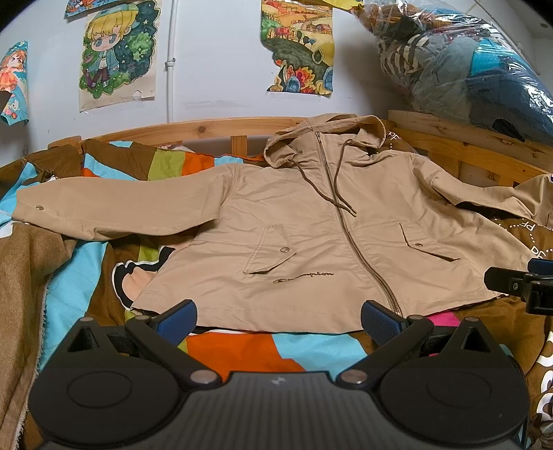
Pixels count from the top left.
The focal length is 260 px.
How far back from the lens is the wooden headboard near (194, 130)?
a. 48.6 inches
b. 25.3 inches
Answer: b
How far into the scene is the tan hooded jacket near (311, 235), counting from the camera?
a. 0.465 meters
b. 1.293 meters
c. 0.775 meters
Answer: a
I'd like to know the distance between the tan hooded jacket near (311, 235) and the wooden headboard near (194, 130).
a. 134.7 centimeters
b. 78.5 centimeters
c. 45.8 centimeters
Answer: c
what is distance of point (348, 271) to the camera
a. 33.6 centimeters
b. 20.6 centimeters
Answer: a
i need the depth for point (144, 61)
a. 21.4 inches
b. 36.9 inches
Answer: a
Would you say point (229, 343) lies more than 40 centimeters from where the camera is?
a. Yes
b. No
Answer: b
